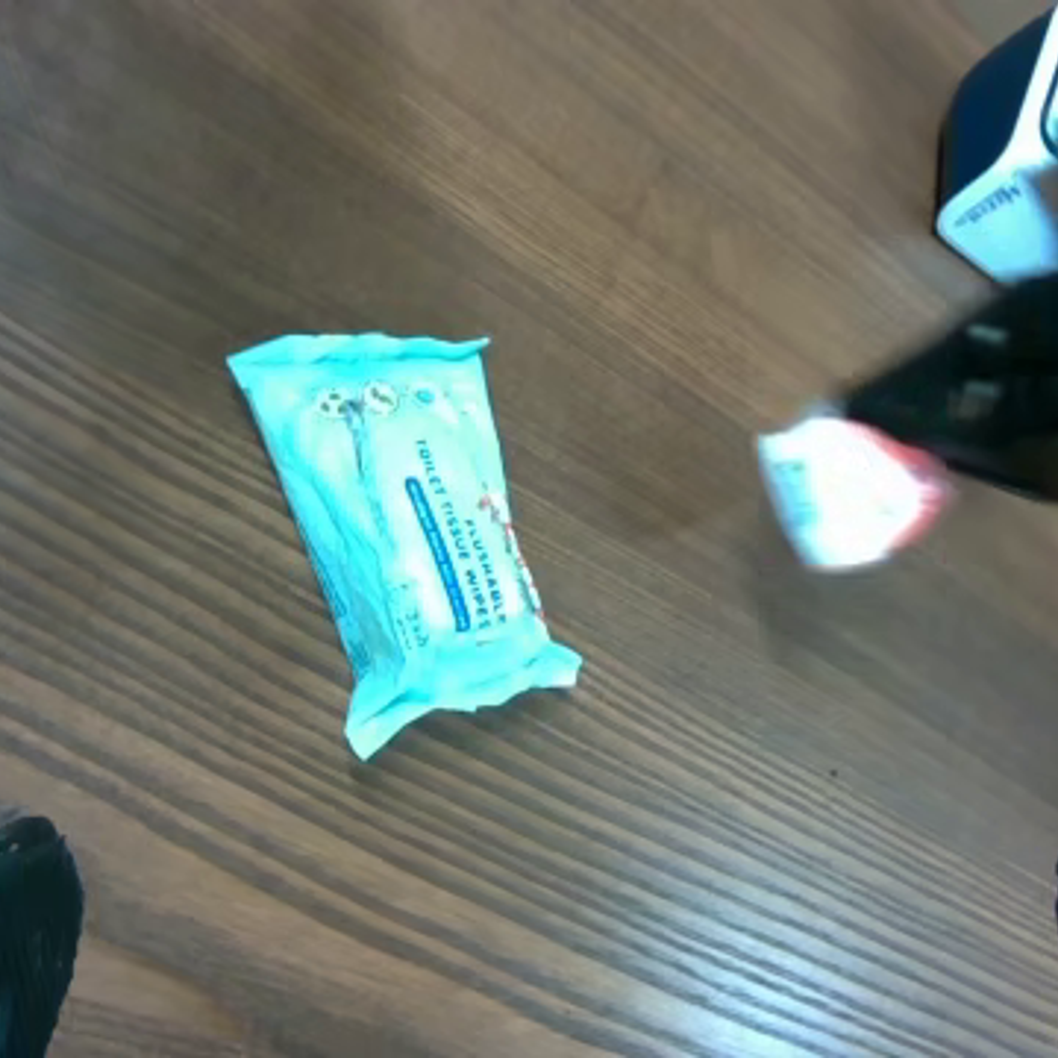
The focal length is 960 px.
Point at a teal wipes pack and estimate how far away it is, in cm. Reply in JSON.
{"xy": [371, 401], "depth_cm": 28.5}
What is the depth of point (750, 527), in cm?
39.4
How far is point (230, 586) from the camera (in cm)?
27.8
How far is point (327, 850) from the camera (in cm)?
27.3
